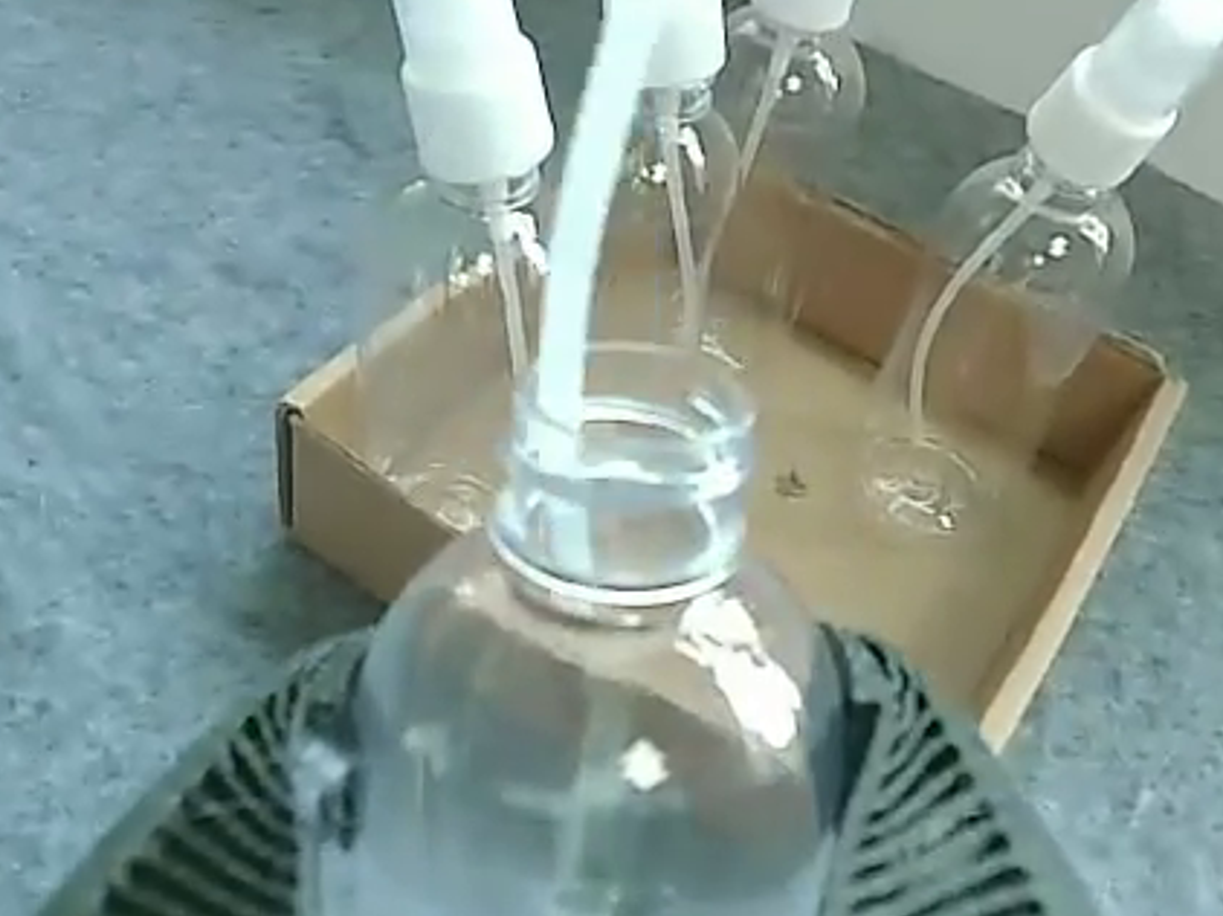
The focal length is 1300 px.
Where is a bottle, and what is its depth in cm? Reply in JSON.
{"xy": [1036, 233], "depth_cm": 26.7}
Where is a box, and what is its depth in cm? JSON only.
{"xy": [978, 604], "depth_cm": 31.1}
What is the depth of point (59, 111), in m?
0.384
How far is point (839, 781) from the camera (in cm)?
11.0
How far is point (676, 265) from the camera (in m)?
0.285
